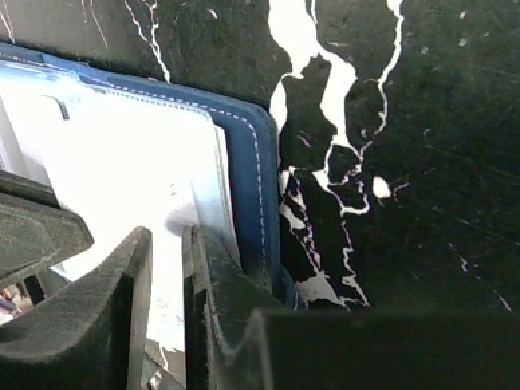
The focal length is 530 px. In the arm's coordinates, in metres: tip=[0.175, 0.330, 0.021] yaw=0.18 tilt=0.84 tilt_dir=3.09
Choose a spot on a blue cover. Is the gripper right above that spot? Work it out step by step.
Blue cover: at (251, 129)
Going straight down, the gripper lands at: (178, 227)
Error right in the image ≈ 0.019 m
Error up in the image ≈ 0.042 m
Image right, in the arm's axes = (cos(yaw), sin(yaw)) = (cos(0.18), sin(0.18)) = (0.984, 0.179)
Image up, in the arm's axes = (-sin(yaw), cos(yaw)) = (-0.179, 0.984)
Move = error right × image right + error up × image up = 0.019 × (0.984, 0.179) + 0.042 × (-0.179, 0.984) = (0.011, 0.045) m
Goal = tip + move = (0.175, 0.330) + (0.011, 0.045) = (0.186, 0.375) m
Distance to move = √(0.011² + 0.045²) = 0.046 m
Lined up (within 0.02 m)? 0.046 ≥ 0.02, so no
